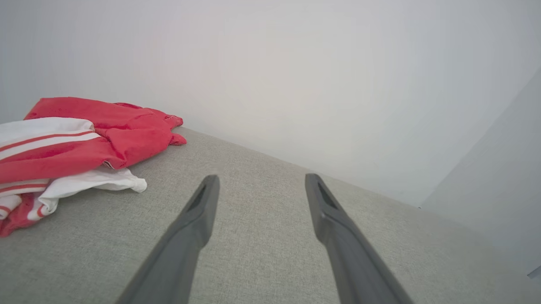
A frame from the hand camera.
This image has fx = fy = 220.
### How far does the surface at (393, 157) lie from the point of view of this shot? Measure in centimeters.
69.5 cm

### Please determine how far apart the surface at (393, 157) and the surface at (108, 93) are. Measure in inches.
33.7 in

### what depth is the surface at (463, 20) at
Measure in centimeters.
49.7 cm

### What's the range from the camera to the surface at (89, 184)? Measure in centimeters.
22.0 cm

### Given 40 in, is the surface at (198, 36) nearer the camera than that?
yes

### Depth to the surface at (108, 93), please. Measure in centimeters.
55.4 cm

